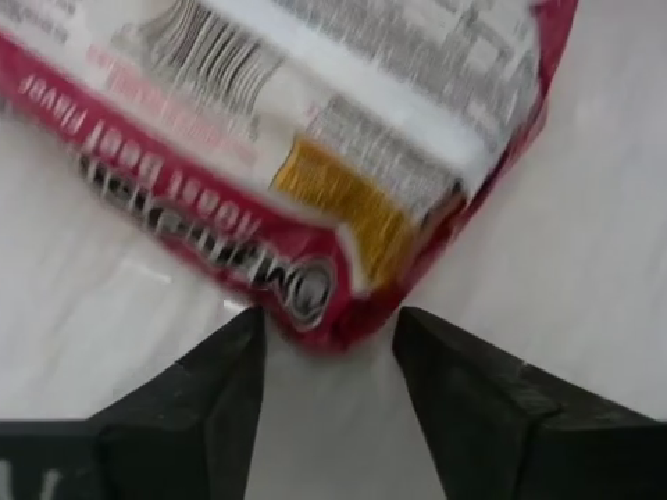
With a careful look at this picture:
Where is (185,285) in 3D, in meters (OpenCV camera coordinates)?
(-0.035, 0.008, 0.103)

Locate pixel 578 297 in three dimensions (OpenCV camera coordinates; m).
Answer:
(0.058, 0.011, 0.111)

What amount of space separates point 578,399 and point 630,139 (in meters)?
0.086

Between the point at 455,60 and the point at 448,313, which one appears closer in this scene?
the point at 455,60

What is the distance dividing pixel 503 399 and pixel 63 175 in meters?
0.108

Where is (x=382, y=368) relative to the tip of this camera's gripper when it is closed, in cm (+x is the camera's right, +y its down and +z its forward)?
(1.1, 0.7, -0.6)

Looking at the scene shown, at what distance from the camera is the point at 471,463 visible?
0.243ft

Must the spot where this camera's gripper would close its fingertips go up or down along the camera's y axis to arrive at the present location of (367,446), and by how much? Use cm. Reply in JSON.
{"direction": "down", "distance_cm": 2.3}

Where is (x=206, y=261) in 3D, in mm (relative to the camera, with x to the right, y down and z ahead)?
(-25, 2, 86)

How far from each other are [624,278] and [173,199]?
0.105 meters

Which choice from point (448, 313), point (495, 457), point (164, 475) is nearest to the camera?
point (164, 475)

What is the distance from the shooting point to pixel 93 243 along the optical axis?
0.104m

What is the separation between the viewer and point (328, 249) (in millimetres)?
83

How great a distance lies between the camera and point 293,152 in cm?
7.7

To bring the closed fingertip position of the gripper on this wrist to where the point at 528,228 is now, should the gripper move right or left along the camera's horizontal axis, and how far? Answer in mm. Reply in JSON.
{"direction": "right", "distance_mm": 47}

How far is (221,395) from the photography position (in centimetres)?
6.5

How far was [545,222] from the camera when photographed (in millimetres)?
115

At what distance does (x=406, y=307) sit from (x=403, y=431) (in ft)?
0.091

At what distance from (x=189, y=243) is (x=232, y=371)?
0.091ft

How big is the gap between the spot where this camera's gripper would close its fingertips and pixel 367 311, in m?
0.024

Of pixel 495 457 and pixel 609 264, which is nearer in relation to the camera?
pixel 495 457

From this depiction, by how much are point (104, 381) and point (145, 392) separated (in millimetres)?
49

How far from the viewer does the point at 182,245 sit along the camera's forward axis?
8.7 cm

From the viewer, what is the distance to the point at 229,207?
0.080 meters

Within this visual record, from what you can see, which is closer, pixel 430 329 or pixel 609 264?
pixel 430 329

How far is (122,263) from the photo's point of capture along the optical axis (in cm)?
10.3

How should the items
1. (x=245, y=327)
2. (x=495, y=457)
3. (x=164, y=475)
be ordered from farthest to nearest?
(x=245, y=327) > (x=495, y=457) > (x=164, y=475)
